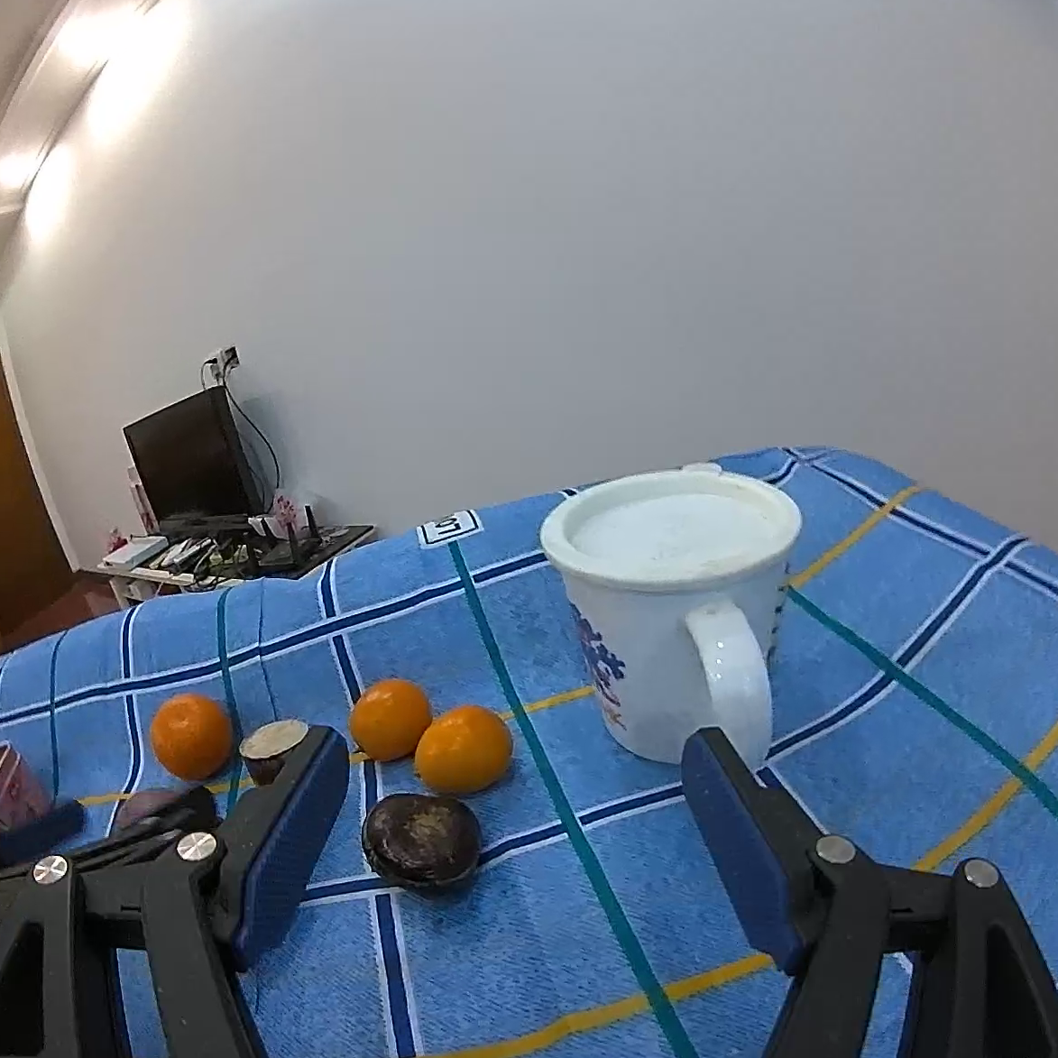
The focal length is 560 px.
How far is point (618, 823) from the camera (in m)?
0.20
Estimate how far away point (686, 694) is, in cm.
19.3
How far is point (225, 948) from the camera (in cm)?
5.7
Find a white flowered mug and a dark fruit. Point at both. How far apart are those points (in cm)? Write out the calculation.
White flowered mug: at (674, 607), depth ≈ 17.3 cm
Dark fruit: at (420, 840), depth ≈ 17.7 cm
Gap in the image plane ≈ 11.7 cm
Depth gap = 17.7 - 17.3 = 0.4 cm
Straight-line distance = √(gap in the image plane² + depth gap²) = √(11.7² + 0.4²) = 11.7 cm
